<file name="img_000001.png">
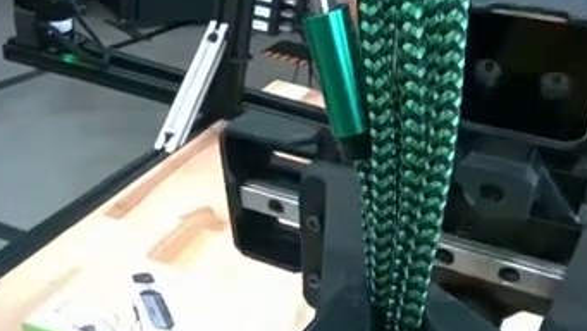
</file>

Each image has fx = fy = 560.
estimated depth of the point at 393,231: 8.8 cm
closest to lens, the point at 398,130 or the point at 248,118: The point at 398,130
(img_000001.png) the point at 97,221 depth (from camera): 43.8 cm
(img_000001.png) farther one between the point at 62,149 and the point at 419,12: The point at 62,149
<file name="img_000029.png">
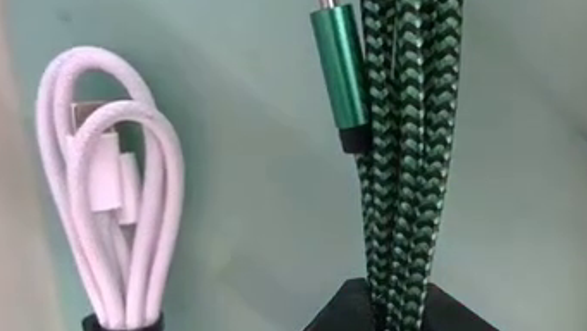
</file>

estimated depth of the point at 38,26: 14.1 cm
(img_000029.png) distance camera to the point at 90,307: 15.9 cm
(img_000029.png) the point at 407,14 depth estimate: 8.1 cm
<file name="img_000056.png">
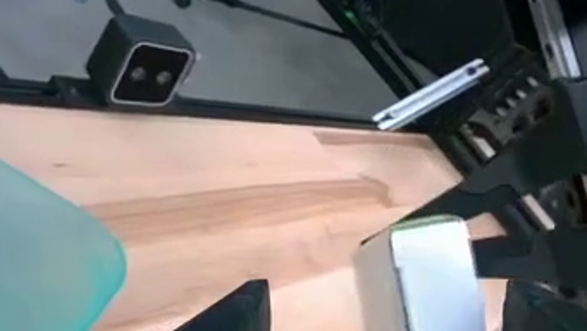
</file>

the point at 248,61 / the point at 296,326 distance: 230.9 cm
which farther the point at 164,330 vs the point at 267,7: The point at 267,7
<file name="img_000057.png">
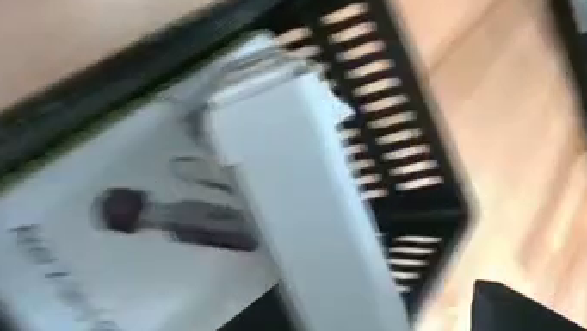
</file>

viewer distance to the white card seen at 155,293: 15.2 cm
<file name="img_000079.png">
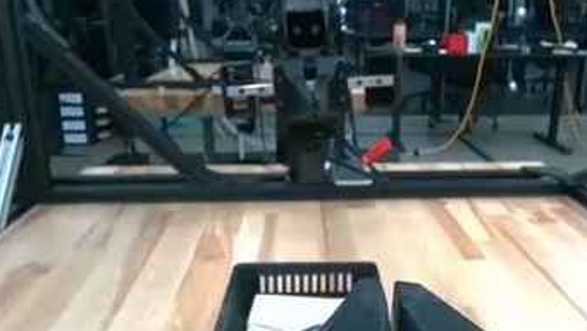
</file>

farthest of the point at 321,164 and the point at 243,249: The point at 321,164
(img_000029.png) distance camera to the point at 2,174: 15.7 cm
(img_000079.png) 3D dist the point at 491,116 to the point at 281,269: 421.5 cm
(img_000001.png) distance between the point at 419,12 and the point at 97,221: 40.1 cm
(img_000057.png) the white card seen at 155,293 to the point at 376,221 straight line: 10.4 cm
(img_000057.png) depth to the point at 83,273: 14.0 cm
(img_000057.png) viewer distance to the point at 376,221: 22.7 cm
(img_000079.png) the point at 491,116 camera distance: 432.6 cm
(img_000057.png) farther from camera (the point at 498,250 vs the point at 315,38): The point at 498,250
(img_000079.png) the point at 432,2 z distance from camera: 409.5 cm
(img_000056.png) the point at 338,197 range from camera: 45.0 cm
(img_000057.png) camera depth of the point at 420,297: 18.5 cm
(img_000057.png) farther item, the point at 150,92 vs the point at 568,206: The point at 568,206
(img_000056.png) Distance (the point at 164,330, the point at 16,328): 6.4 cm
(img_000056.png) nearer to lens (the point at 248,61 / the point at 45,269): The point at 45,269
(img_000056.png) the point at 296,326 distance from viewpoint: 31.8 cm
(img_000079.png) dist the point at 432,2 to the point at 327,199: 368.3 cm
